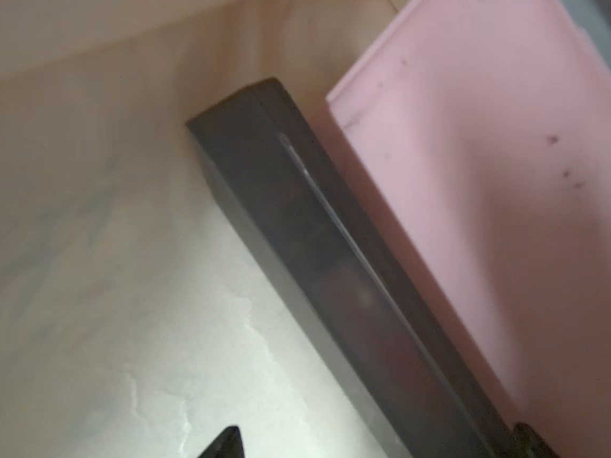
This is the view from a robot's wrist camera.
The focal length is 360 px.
**Question:** Find the depth of pixel column 127, row 344.
**Answer:** 15.8 cm.

**Question:** How far into the scene is pixel column 298, row 159, counting from the camera?
**Answer:** 9.5 cm.

**Question:** Tell me which of pixel column 181, row 292 and pixel column 250, row 162 is more distant from the lens.
**Answer:** Pixel column 181, row 292.

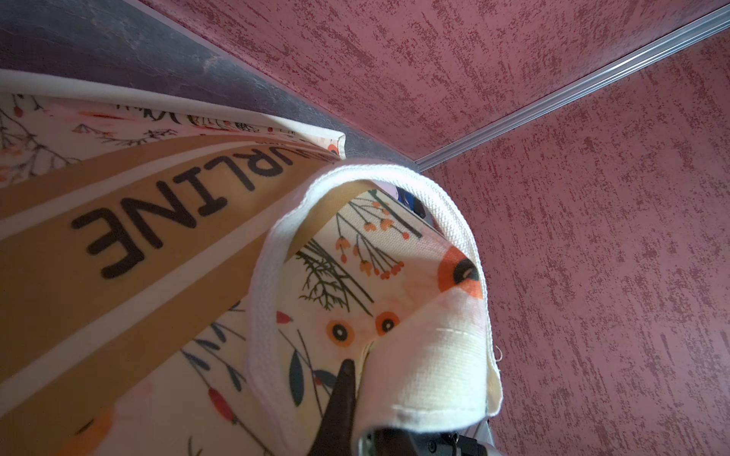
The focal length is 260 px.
**Question:** Find the depth of pixel column 514, row 89.
**Answer:** 64.8 cm.

**Question:** How far into the scene is pixel column 626, row 378, counting from the camera?
**Answer:** 62.3 cm.

**Question:** Tell me which of pixel column 432, row 76 and pixel column 568, row 393 is more distant from the lens.
**Answer:** Pixel column 568, row 393.

